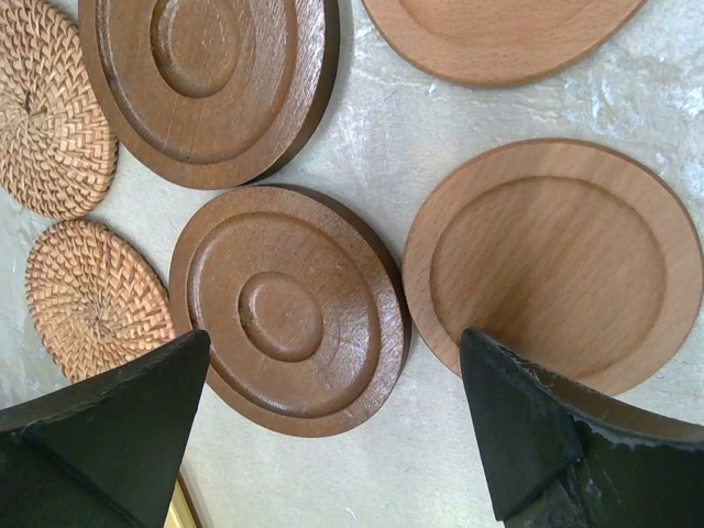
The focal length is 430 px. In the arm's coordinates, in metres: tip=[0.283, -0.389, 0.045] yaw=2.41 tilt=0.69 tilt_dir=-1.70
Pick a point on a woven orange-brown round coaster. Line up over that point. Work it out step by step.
Woven orange-brown round coaster: at (96, 299)
Going straight down, the gripper lands at: (354, 321)
Error right in the image ≈ -0.145 m
Error up in the image ≈ -0.013 m, after correcting for the viewing angle (in raw pixels, the point is above the landing spot)
Image right, in the arm's axes = (cos(yaw), sin(yaw)) = (cos(2.41), sin(2.41)) = (-0.744, 0.668)
Image up, in the arm's axes = (-sin(yaw), cos(yaw)) = (-0.668, -0.744)
Move = error right · image right + error up · image up = -0.145 · (-0.744, 0.668) + (-0.013) · (-0.668, -0.744) = (0.117, -0.087) m
New position = tip + move = (0.283, -0.389) + (0.117, -0.087) = (0.400, -0.476) m
Distance to move = √(0.117² + (-0.087)²) = 0.146 m
Already lined up (within 0.02 m)? 0.146 ≥ 0.02, so no
